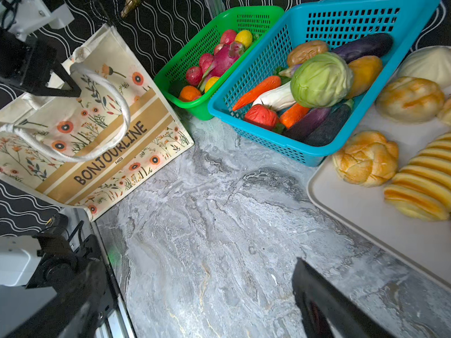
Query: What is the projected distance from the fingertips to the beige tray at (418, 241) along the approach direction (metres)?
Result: 0.116 m
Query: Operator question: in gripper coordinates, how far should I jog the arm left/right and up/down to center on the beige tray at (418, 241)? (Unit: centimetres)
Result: 29.3 cm to the right and 11.1 cm down
